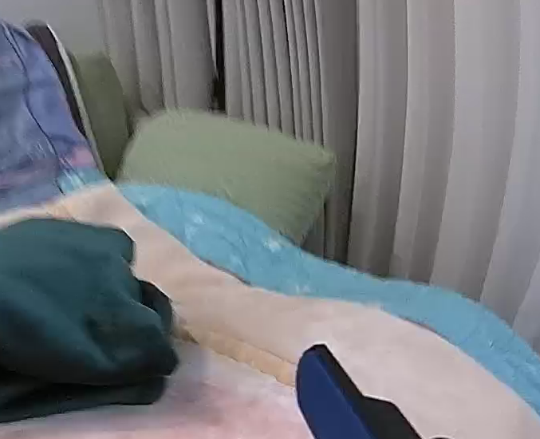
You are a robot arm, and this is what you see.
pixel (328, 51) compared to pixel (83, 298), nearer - Pixel (83, 298)
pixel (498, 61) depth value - 80.1 centimetres
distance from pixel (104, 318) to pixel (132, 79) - 124.6 centimetres
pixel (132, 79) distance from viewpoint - 144.7 centimetres
